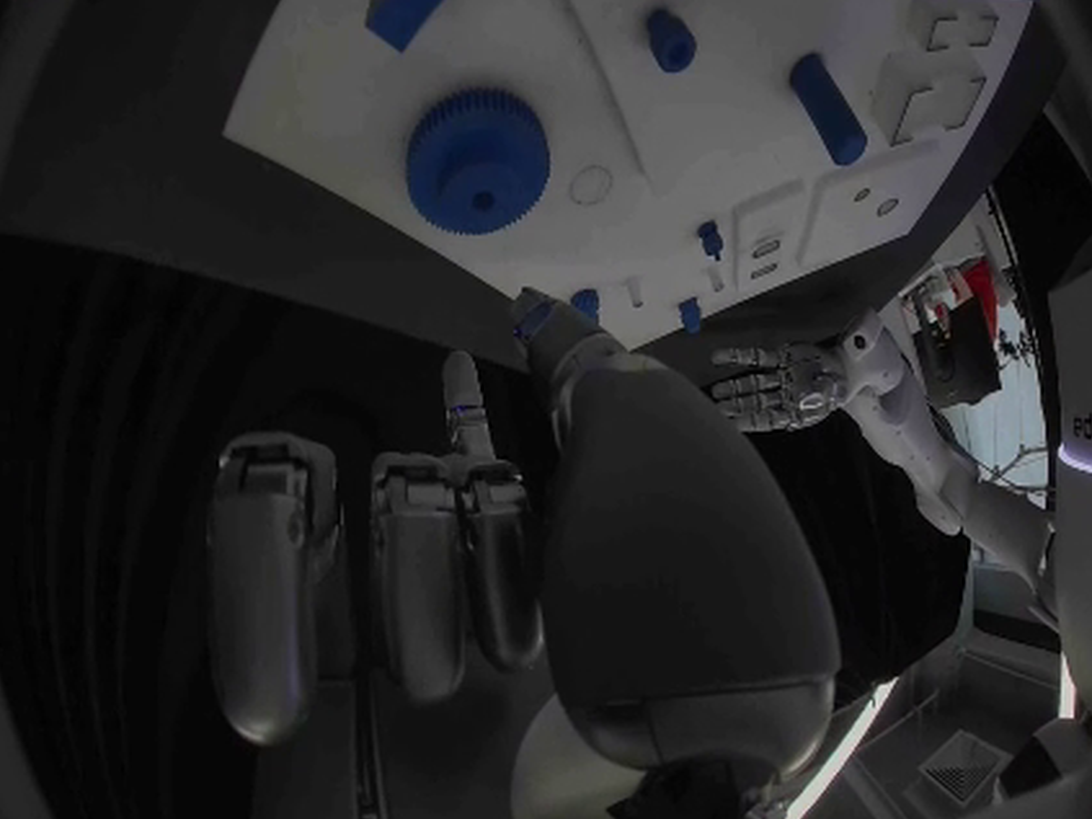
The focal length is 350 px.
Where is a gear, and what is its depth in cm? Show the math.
Position in the image: (476, 156)
Edge pixels: (477, 89), (477, 233)
Size in the image = 233 - 89 = 144 px
Real size ≈ 5.0 cm
Depth = focal length × real size / size in the image = 350 × 5.0 / 144 = 12.2 cm
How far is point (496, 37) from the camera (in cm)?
9.0
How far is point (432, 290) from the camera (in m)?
0.215
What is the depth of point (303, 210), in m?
0.127
